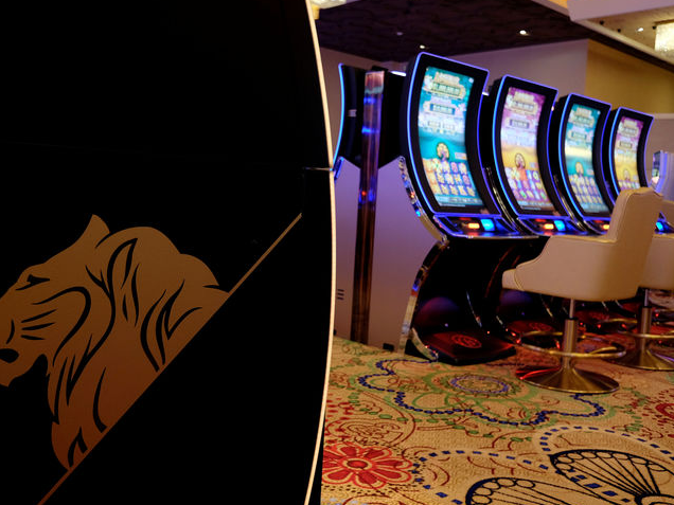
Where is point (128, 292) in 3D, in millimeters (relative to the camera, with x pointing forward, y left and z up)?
(678, 211, -41)

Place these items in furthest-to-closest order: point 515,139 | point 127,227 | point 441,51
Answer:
point 441,51 > point 515,139 > point 127,227

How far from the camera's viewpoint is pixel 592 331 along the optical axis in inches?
185

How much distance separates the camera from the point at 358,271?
12.7ft

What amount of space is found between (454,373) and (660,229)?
2.57 m

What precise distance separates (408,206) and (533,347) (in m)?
0.94

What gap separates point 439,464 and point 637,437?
884 millimetres

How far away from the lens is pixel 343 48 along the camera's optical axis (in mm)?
10685

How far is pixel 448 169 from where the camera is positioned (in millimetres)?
3670

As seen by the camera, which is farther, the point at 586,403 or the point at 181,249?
the point at 586,403

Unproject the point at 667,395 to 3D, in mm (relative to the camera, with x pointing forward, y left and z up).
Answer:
(3216, -1550, -671)

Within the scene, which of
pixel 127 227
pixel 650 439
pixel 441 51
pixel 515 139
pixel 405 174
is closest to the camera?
pixel 127 227

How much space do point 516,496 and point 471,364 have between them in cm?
158

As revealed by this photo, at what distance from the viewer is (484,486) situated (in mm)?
2057

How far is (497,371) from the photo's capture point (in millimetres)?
3483

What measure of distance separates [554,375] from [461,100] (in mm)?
1547

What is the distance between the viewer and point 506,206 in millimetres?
3858

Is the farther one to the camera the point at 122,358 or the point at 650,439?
the point at 650,439

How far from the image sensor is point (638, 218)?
3.07m

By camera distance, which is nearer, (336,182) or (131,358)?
(131,358)

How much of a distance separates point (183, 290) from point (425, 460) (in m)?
1.71

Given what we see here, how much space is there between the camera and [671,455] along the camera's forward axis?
242 centimetres

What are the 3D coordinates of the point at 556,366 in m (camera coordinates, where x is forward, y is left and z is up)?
(3.54, -1.14, -0.59)
